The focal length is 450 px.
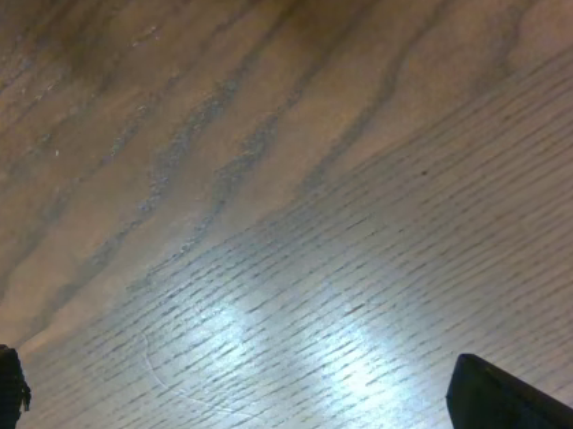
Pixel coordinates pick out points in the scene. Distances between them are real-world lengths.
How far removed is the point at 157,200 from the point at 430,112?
0.100 metres

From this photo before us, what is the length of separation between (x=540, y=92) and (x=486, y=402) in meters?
0.116

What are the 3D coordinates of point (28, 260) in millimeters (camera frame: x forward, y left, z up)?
(164, 103, -18)

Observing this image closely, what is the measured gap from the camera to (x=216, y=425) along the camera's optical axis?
0.642 feet

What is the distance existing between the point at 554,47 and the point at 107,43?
0.146 metres

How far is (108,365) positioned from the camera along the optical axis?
0.182m

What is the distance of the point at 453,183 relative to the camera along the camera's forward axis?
168 millimetres

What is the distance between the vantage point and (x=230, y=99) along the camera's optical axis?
15.2cm

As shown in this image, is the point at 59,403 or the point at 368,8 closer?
the point at 368,8

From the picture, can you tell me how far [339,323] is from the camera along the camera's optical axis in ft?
0.600

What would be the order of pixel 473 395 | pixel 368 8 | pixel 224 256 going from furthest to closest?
pixel 224 256 > pixel 368 8 > pixel 473 395

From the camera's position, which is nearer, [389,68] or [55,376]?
[389,68]

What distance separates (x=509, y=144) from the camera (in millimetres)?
165

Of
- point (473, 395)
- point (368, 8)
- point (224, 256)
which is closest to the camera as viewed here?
point (473, 395)

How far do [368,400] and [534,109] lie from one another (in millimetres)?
130

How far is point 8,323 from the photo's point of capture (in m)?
0.172

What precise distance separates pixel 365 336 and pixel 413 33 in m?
0.114

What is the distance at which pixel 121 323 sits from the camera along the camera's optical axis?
0.577 feet

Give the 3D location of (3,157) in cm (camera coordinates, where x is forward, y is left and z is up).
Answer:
(15.1, 10.4, 2.1)

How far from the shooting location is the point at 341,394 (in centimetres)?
19.4

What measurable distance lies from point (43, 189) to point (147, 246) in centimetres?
4.4

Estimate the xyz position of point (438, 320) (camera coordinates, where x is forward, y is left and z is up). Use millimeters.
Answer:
(185, -60, -43)

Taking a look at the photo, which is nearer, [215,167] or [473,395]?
[473,395]
